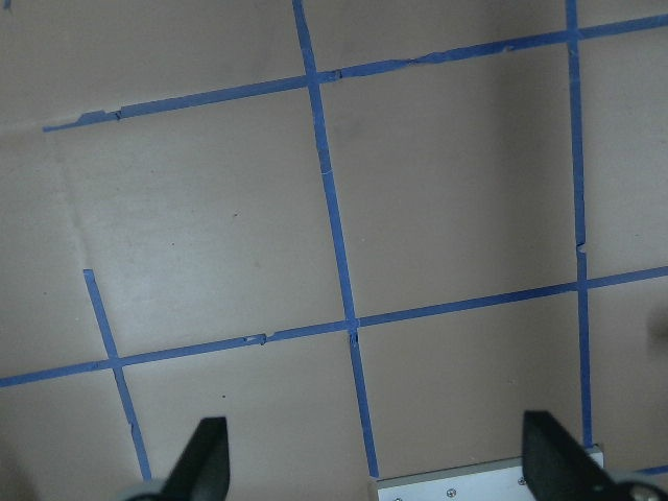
which of the spot at pixel <539, 469> and the spot at pixel <577, 326> does the camera see from farther away
[a] the spot at pixel <577, 326> [b] the spot at pixel <539, 469>
[a] the spot at pixel <577, 326>

Distance from camera: which is greater, the spot at pixel <48, 138> or the spot at pixel <384, 429>?
[a] the spot at pixel <384, 429> [b] the spot at pixel <48, 138>
[a] the spot at pixel <384, 429>

Looking at this photo, what's the depth of the spot at pixel <325, 37>?
[a] 196 millimeters [b] 90 millimeters [c] 429 millimeters [d] 41 millimeters
[c] 429 millimeters

How far from the camera would you say the spot at pixel <421, 217> is?
[a] 220 millimeters [b] 472 millimeters
[b] 472 millimeters

Tell me how far into the scene the spot at pixel <91, 76> sits, measured from the camera.
[a] 205 millimeters [b] 430 millimeters
[b] 430 millimeters

how far the spot at pixel <91, 76> from the spot at pixel <325, 37>
[a] 212 millimeters [b] 82 millimeters [c] 132 millimeters
[a] 212 millimeters

